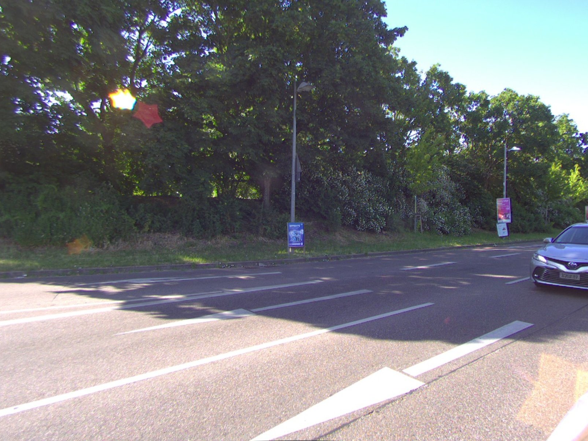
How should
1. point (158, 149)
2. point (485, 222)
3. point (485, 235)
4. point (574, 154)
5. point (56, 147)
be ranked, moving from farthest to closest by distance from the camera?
point (574, 154) > point (485, 222) > point (485, 235) > point (56, 147) > point (158, 149)

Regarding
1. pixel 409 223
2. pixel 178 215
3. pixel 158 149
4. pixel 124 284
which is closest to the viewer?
pixel 124 284

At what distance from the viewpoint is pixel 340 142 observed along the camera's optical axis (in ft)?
48.0

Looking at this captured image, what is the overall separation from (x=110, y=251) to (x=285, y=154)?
7.10 meters

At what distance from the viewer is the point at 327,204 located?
1954 cm

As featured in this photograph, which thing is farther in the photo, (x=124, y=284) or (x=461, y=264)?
(x=461, y=264)

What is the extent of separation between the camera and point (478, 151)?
100ft

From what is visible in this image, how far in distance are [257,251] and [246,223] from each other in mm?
3268

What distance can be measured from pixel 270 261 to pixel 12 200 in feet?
28.3

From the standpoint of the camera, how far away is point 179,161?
1270cm

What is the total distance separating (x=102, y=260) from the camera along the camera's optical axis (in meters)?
10.4

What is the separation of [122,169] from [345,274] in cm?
1398

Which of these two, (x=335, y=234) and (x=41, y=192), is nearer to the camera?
(x=41, y=192)

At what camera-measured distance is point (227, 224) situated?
49.3ft

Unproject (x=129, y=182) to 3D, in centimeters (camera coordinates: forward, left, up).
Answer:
(1751, 783, 175)

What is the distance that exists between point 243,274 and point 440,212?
17.3 meters

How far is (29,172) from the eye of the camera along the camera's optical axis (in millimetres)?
14673

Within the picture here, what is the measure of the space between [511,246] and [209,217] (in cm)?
1627

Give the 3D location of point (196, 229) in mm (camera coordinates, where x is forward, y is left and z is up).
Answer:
(14117, 3766, -349)

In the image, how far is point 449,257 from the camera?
1395 cm

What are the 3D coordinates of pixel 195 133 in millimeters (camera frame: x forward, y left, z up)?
(13318, 3568, 3053)

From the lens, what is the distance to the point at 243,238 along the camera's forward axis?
50.5 feet

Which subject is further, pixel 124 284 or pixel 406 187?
pixel 406 187
